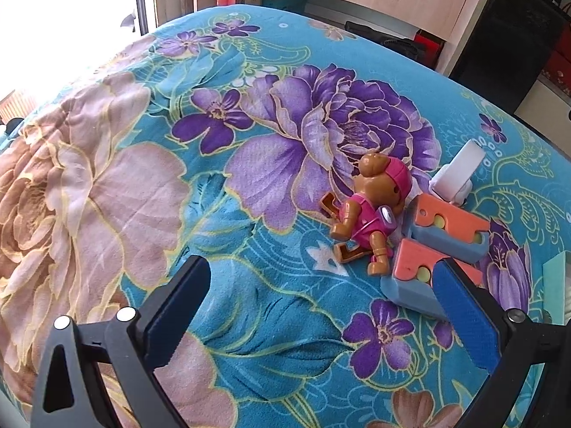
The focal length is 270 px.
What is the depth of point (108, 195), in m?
0.148
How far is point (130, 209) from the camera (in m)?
0.147
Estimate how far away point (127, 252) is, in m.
0.131
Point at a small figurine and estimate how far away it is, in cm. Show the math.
Position in the image: (366, 217)
Endpoints: (348, 261), (376, 153)
Span in the image = √((376 - 348)² + (261 - 153)²) = 112 px
Physical span ≈ 7.1 cm
Distance = focal length · physical span / span in the image = 270 · 7.1 / 112 = 17.1 cm
